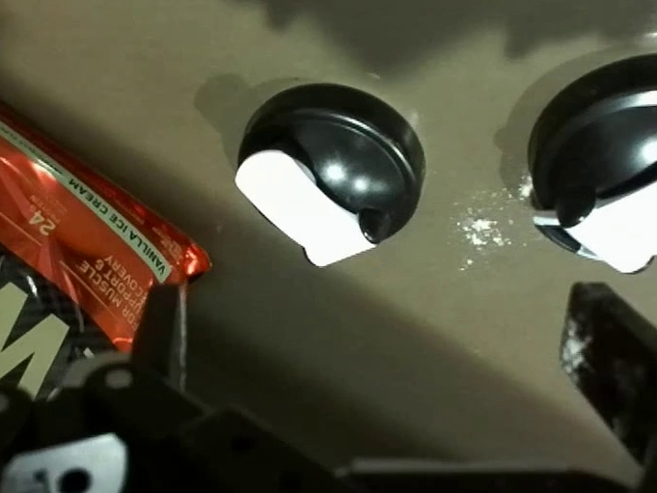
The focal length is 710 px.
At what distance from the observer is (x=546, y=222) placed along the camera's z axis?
334 mm

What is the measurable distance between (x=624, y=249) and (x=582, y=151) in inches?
1.75

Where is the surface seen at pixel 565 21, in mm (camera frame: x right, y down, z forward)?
(94, -90, 296)

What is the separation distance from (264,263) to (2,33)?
0.20 metres

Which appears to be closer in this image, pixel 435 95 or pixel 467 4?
pixel 467 4

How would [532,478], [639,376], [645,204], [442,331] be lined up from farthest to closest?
[442,331] > [645,204] > [639,376] > [532,478]

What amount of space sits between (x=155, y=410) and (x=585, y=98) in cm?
25.4

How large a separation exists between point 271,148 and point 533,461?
1.115 feet

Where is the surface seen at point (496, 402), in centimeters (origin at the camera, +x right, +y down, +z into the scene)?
(11.2, 10.6, 49.6)

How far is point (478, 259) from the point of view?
403 millimetres

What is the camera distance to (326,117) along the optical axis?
33.1 cm

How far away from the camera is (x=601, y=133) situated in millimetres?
303

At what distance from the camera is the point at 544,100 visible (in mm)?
323

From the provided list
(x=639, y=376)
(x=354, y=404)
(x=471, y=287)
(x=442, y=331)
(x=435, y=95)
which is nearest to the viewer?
(x=639, y=376)

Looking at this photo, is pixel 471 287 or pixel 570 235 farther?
pixel 471 287

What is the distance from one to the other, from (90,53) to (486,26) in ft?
0.65

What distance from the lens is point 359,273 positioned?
43.4 cm

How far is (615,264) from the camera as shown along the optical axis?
320mm

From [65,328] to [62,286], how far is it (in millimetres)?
23

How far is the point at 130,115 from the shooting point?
0.39m

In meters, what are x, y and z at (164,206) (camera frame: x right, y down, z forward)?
(-0.103, -0.025, 0.433)

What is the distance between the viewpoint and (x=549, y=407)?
0.48m

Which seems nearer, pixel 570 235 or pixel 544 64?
pixel 544 64
